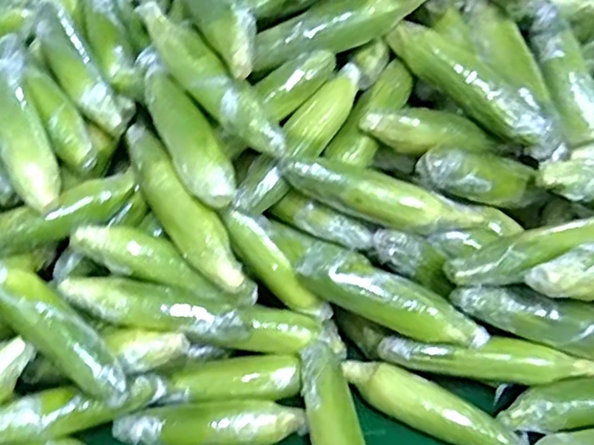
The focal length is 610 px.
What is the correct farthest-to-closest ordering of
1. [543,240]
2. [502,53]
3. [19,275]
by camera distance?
[502,53] > [543,240] > [19,275]

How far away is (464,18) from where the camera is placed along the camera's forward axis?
847 millimetres

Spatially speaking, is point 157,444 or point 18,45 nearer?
point 157,444

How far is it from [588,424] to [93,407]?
55.3 centimetres

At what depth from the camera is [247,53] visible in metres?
0.645

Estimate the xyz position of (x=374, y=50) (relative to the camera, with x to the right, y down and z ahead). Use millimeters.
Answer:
(90, -207, 781)

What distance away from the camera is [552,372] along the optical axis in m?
0.717

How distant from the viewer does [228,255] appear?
0.646m

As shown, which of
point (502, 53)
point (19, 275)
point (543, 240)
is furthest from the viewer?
point (502, 53)

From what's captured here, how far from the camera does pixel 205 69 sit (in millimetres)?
684

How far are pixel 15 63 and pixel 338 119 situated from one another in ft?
1.324

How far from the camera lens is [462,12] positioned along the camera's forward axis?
859 mm

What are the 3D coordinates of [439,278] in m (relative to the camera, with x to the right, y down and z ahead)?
(0.160, 0.067, 0.723)

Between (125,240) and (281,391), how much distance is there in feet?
0.831

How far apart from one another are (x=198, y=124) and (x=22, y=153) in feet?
0.650

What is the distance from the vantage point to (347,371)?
743 millimetres

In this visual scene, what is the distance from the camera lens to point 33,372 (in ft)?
2.187

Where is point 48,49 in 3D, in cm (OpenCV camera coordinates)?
(-32.0, -22.3, 76.4)

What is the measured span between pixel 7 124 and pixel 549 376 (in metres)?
0.674

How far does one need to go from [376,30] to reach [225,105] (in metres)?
0.221

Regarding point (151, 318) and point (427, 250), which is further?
point (427, 250)

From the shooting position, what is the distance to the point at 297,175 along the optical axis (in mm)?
691

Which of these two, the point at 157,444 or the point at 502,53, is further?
the point at 502,53
